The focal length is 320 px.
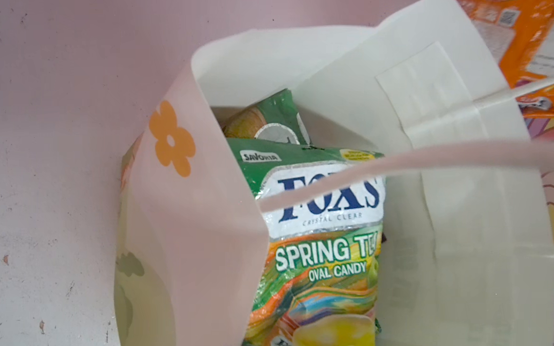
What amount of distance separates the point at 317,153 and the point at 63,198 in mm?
245

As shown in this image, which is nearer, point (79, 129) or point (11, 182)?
point (11, 182)

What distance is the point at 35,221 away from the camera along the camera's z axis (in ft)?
0.854

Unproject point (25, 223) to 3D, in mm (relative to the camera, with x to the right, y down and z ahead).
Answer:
(-227, 43, 256)

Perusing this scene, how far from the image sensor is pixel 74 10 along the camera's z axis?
1.027 feet

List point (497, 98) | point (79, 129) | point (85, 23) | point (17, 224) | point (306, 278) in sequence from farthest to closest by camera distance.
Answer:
1. point (85, 23)
2. point (79, 129)
3. point (17, 224)
4. point (497, 98)
5. point (306, 278)

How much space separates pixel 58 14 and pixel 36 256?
8.95 inches

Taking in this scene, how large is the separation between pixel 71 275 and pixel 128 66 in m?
0.211

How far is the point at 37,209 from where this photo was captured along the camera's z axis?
0.864 feet

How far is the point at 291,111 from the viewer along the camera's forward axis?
21.8cm

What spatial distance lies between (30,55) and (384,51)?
31.4 centimetres

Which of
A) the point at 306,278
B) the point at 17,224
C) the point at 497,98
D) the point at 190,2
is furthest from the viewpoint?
the point at 190,2

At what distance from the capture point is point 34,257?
0.255 m

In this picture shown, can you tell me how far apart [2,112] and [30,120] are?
23mm

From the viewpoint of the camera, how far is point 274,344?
0.534 feet

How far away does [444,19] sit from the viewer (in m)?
0.188

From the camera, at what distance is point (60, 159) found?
0.921ft

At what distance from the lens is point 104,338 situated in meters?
0.275

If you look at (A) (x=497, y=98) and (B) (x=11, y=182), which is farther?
(B) (x=11, y=182)

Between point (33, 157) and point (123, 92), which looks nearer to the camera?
point (33, 157)

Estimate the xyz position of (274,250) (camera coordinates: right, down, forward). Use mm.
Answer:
(-2, 35, 156)

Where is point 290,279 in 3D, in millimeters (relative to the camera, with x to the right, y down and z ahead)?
(6, 51, 164)

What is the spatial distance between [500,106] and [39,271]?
36.0 cm
